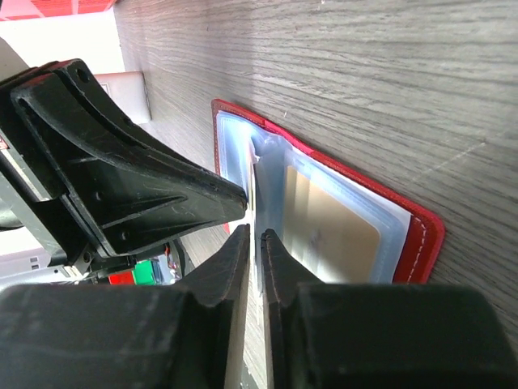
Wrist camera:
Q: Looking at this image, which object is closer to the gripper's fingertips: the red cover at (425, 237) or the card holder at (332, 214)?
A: card holder
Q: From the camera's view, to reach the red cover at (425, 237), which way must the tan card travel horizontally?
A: right
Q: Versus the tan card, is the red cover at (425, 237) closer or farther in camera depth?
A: closer
